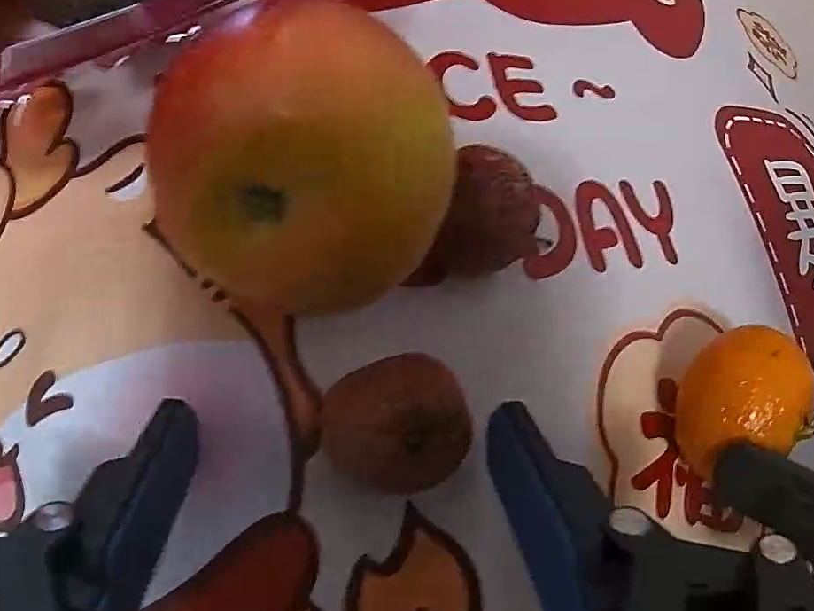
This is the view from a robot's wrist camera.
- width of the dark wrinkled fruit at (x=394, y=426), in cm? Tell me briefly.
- To fit around the dark wrinkled fruit at (x=394, y=426), the fingers should spread 3.1 cm.
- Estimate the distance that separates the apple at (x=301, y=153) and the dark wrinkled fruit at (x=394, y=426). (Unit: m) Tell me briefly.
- The apple at (x=301, y=153) and the dark wrinkled fruit at (x=394, y=426) are 0.055 m apart.
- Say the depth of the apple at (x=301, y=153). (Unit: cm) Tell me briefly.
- Measured from the camera, the apple at (x=301, y=153) is 9.5 cm away.
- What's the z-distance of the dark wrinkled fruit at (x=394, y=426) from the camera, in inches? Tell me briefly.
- The dark wrinkled fruit at (x=394, y=426) sits 4.1 in from the camera.
